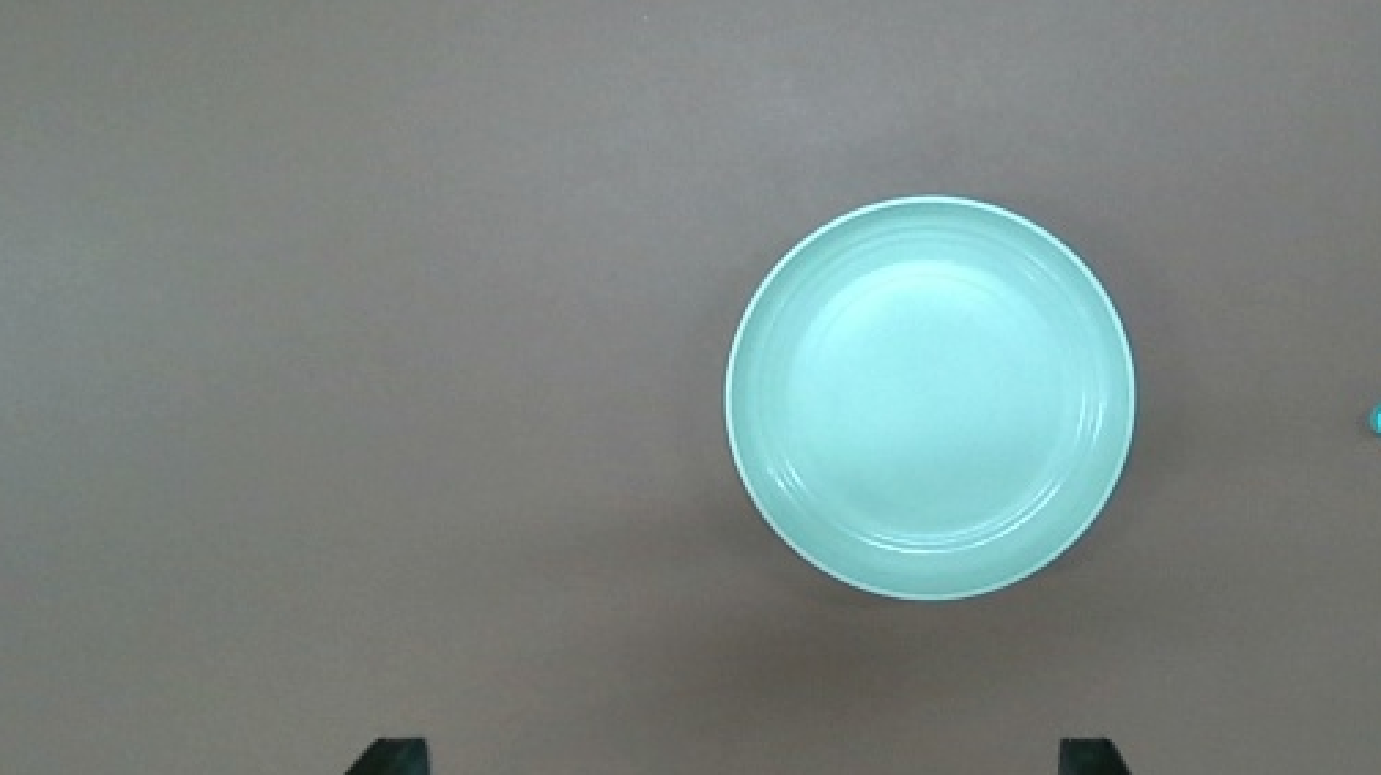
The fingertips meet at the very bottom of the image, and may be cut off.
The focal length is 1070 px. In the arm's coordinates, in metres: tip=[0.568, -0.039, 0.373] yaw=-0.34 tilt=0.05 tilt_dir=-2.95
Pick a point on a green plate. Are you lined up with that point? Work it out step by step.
Green plate: pixel (930, 373)
Where the gripper would land: (829, 397)
Error right in the image ≈ 0.050 m
Error up in the image ≈ 0.010 m
Image right, in the arm's axes = (cos(yaw), sin(yaw)) = (cos(-0.34), sin(-0.34)) = (0.943, -0.333)
Image up, in the arm's axes = (-sin(yaw), cos(yaw)) = (0.333, 0.943)
Move = error right × image right + error up × image up = 0.050 × (0.943, -0.333) + 0.010 × (0.333, 0.943) = (0.050, -0.007) m
Target = tip + move = (0.568, -0.039) + (0.050, -0.007) = (0.618, -0.046) m
Length of the move = √(0.050² + (-0.007)²) = 0.050 m
Lined up (within 0.02 m)? 0.050 ≥ 0.02, so no
